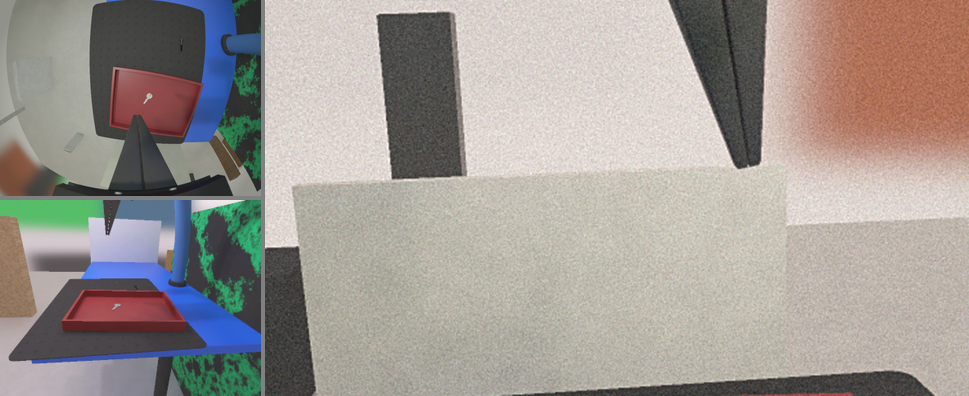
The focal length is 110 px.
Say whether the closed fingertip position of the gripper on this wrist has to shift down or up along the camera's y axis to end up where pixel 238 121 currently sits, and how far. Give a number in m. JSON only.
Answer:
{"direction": "down", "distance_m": 0.103}

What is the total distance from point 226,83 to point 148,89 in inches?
13.93

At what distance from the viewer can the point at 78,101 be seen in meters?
1.530

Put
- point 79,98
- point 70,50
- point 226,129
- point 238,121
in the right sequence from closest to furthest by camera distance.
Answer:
point 238,121 < point 226,129 < point 70,50 < point 79,98

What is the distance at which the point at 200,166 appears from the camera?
1.745 m

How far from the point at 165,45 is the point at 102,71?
0.778 ft

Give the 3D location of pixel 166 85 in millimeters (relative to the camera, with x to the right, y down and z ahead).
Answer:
(125, -45, 352)

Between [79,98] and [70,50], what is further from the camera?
[79,98]

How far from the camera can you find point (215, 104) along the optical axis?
1.149 feet

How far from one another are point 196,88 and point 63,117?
82.41 inches

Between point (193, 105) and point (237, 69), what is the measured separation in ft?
1.422

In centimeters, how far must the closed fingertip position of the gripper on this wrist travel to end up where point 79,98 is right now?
157.3

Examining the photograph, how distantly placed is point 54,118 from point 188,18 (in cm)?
245.5

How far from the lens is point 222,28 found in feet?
0.780

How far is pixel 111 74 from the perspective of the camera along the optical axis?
369 mm

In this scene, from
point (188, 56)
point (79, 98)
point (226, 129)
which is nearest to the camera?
point (188, 56)

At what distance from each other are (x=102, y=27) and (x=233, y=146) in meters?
0.851

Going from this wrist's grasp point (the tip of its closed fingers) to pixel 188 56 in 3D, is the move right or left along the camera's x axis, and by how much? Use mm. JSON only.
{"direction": "right", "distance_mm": 193}

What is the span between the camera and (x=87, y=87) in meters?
1.427

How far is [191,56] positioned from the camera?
0.307m

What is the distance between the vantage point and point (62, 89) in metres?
1.501

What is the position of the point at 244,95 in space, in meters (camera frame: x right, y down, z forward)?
(0.601, -0.014, 0.317)

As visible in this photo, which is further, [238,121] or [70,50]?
[70,50]

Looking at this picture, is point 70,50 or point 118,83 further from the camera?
point 70,50

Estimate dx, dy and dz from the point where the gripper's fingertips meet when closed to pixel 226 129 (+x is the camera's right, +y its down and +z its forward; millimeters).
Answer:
(580, 171, 282)

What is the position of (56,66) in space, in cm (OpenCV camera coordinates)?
(-121.9, -52.0, 137.7)

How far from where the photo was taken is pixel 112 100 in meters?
0.371
